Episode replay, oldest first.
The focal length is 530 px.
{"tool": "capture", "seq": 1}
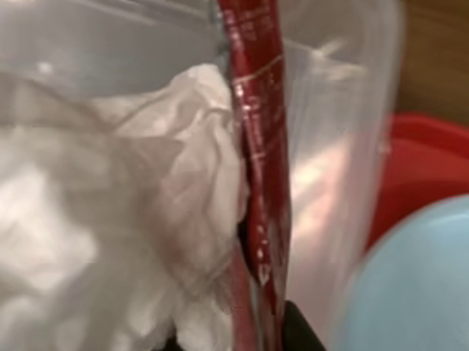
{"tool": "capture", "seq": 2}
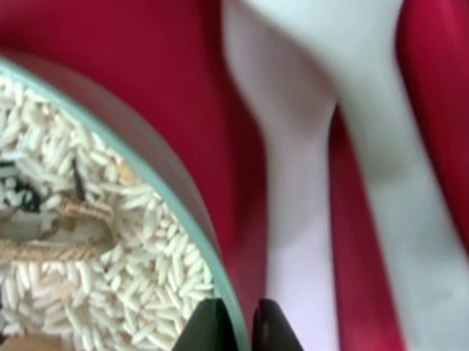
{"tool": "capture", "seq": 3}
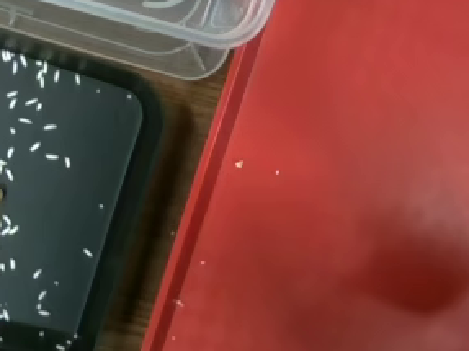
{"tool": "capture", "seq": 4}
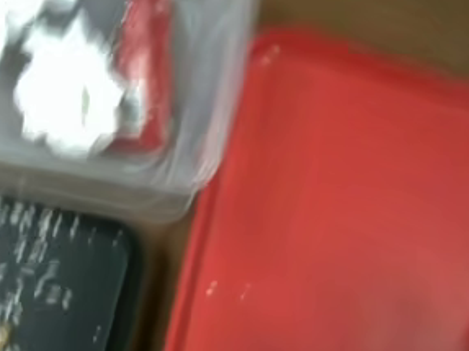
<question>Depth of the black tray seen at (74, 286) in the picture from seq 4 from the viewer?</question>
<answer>Estimated at 363 millimeters.</answer>
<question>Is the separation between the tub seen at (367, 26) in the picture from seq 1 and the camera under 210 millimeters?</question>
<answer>no</answer>
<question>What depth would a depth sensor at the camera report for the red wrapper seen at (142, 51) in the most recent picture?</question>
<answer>Around 376 millimeters.</answer>
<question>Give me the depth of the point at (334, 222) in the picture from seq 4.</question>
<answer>It's about 413 millimeters away.</answer>
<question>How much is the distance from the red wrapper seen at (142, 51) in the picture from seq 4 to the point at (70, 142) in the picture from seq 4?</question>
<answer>Best guess: 82 millimeters.</answer>
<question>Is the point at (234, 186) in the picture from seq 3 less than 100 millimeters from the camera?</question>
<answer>no</answer>
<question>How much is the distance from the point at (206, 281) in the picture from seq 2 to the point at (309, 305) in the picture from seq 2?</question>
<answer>Estimated: 29 millimeters.</answer>
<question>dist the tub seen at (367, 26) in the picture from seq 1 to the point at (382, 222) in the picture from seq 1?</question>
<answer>116 millimeters</answer>
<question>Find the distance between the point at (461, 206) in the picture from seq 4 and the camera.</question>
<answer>It's 442 millimeters away.</answer>
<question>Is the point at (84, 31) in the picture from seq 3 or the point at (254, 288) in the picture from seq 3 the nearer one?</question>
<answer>The nearer one is the point at (84, 31) in the picture from seq 3.</answer>
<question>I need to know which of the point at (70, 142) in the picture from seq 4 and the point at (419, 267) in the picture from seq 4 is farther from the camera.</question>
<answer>The point at (419, 267) in the picture from seq 4 is further away.</answer>
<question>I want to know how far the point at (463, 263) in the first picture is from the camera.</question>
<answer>Around 314 millimeters.</answer>
